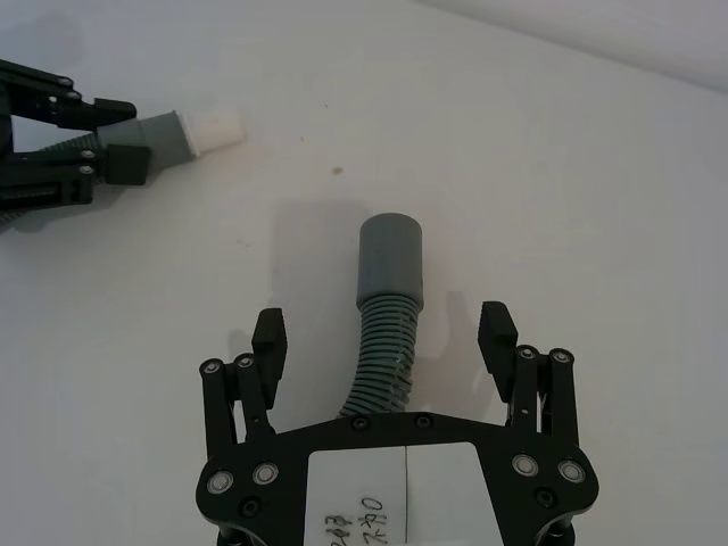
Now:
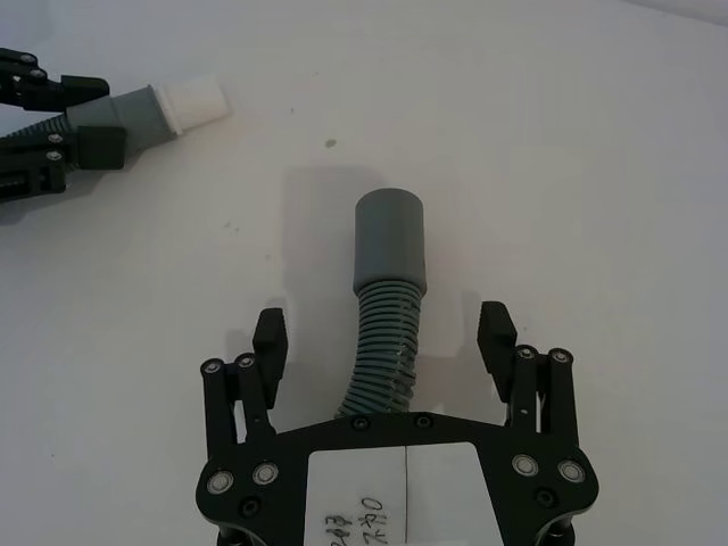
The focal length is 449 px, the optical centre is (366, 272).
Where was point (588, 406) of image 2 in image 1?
hidden
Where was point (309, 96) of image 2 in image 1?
[319, 127]
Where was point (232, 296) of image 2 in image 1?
[240, 306]
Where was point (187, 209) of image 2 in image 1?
[201, 225]
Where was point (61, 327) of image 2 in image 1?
[77, 328]
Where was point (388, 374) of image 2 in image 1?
[387, 379]
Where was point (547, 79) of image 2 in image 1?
[535, 123]
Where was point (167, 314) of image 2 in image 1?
[178, 321]
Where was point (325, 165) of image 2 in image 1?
[331, 191]
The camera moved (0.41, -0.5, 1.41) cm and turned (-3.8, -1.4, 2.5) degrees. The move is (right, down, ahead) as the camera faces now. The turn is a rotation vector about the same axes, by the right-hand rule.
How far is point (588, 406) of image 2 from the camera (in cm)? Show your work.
Match in image 1: hidden, so can't triangulate
Depth: about 15.2 cm
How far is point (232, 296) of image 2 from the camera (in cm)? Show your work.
Match in image 1: (240, 306)
Lens distortion: small
Without the rotation = (240, 306) rotated by (3.8, 1.4, -2.5) degrees = (253, 281)
Parallax in x = 253 - 232 = 21 px
Pixels from centre = 253 - 366 = -113 px
Depth = (focal length * move right - pixels from centre * move ahead) / parallax = (449 * 0.41 - (-113) * 1.41) / 21 = (184.09 - (-159.33)) / 21 = 343.42 / 21 = 16.4 cm
